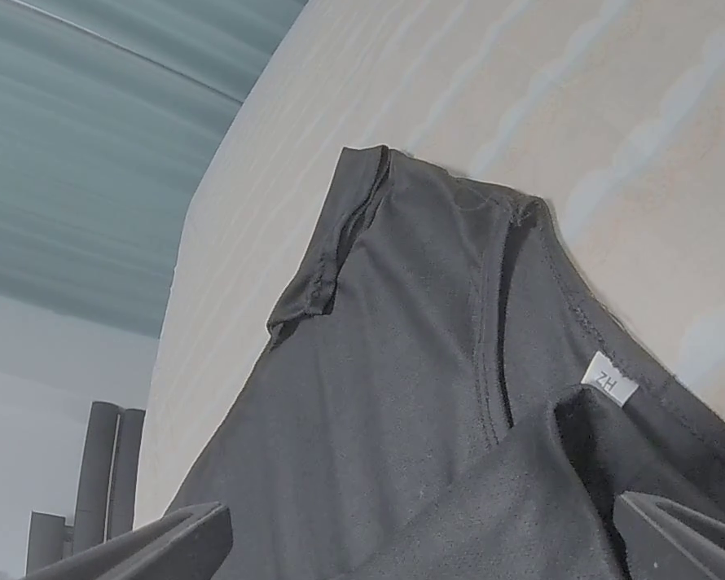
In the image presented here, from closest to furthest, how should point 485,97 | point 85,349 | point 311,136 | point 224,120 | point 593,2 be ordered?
point 593,2, point 485,97, point 311,136, point 224,120, point 85,349

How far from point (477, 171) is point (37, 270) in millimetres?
2529

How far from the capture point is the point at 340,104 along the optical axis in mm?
448

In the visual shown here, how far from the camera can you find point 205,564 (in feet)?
0.266

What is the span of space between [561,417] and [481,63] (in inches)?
8.98

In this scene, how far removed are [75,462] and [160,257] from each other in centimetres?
119.1

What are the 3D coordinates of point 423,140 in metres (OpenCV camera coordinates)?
(0.040, -0.102, 0.278)

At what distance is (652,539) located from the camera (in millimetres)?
66

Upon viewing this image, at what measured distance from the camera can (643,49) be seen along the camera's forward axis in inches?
5.93

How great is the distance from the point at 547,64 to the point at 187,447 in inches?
23.45

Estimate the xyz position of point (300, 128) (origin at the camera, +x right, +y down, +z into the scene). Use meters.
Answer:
(-0.085, -0.216, 0.549)

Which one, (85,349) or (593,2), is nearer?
(593,2)

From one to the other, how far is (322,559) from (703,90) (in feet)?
1.005

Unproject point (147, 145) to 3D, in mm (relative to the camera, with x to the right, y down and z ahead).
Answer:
(-886, -585, 1601)

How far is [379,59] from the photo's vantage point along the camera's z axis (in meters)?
0.401

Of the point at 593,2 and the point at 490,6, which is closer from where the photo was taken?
the point at 593,2

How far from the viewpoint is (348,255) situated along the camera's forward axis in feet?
0.988

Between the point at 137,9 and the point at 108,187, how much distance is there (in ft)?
2.627

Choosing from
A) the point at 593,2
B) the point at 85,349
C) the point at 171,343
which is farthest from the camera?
the point at 85,349

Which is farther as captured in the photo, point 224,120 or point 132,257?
point 132,257

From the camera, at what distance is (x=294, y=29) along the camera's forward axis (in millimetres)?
1017

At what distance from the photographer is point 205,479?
1.421 feet

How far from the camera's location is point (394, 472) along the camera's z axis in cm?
20.2
